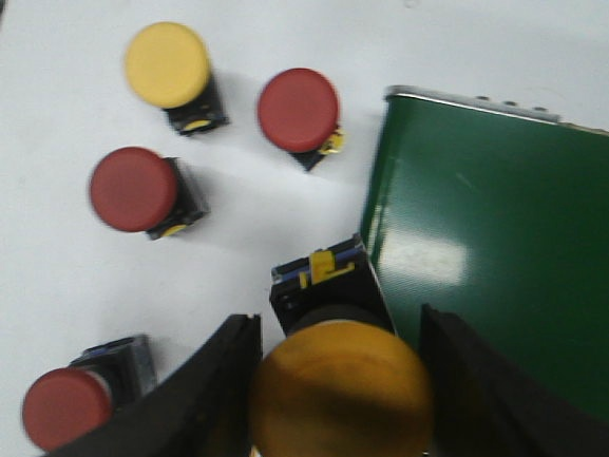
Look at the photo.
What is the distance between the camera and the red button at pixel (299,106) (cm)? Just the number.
23.5
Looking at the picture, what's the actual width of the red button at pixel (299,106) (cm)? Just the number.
3.6
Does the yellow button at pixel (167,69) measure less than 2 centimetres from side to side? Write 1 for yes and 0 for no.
0
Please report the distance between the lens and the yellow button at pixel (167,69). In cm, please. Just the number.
23.4
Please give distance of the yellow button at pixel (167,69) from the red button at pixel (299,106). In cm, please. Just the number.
6.1
